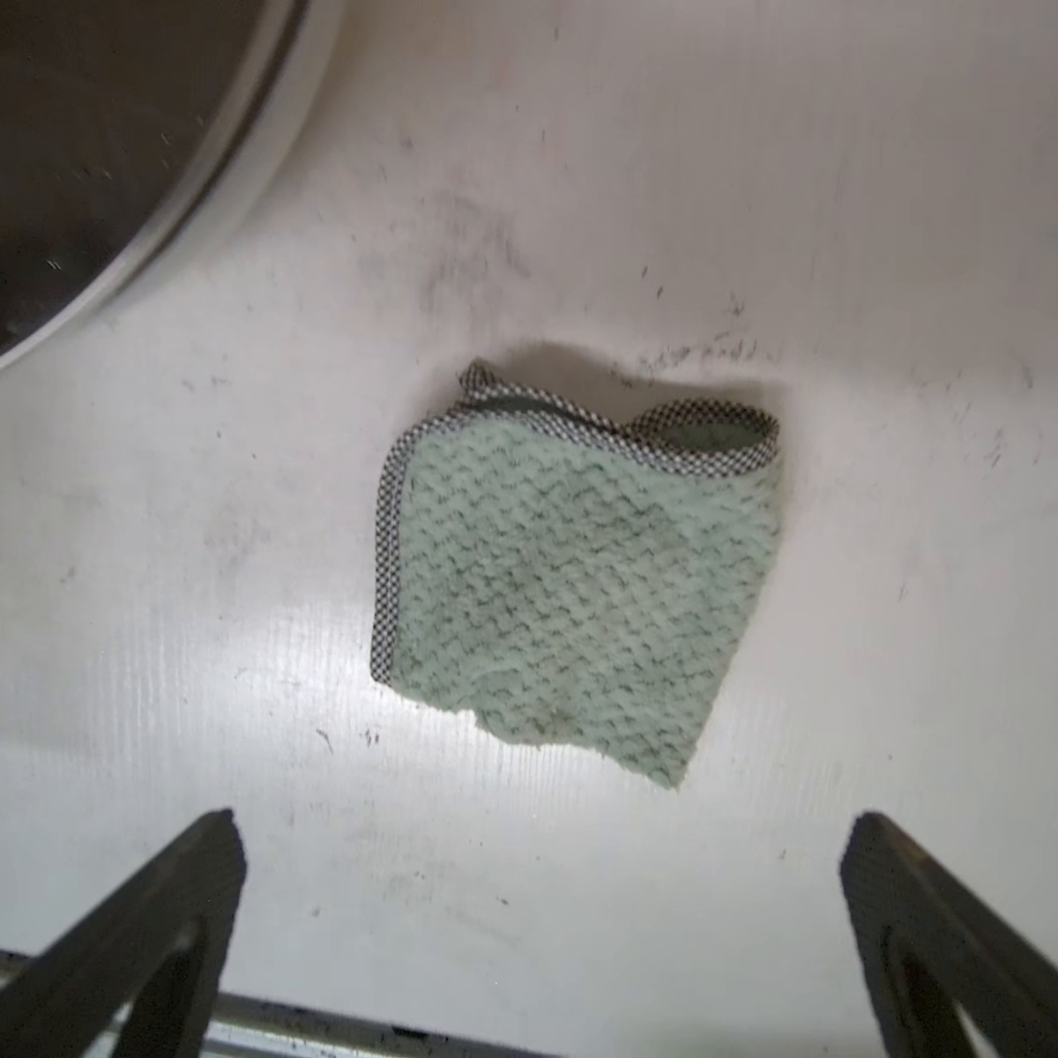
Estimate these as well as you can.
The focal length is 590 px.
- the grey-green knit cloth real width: 15 cm.
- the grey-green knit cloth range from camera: 23 cm.
